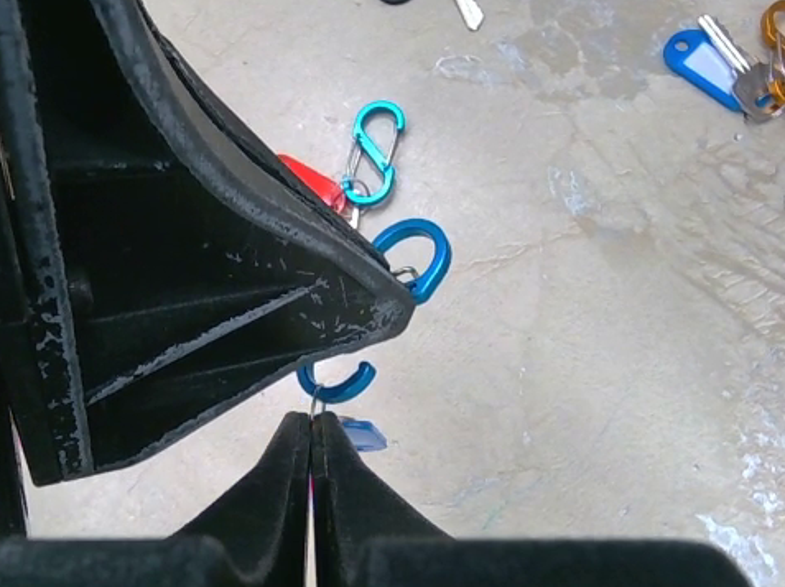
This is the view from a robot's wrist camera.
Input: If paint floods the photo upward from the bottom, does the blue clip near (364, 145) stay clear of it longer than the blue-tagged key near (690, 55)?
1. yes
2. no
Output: 2. no
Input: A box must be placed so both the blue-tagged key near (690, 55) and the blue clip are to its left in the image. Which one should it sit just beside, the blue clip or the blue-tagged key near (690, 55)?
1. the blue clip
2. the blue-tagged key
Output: 2. the blue-tagged key
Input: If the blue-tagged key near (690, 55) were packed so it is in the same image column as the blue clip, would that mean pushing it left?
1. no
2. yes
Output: 2. yes
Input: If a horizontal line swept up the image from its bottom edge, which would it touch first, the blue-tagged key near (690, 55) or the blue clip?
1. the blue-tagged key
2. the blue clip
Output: 2. the blue clip
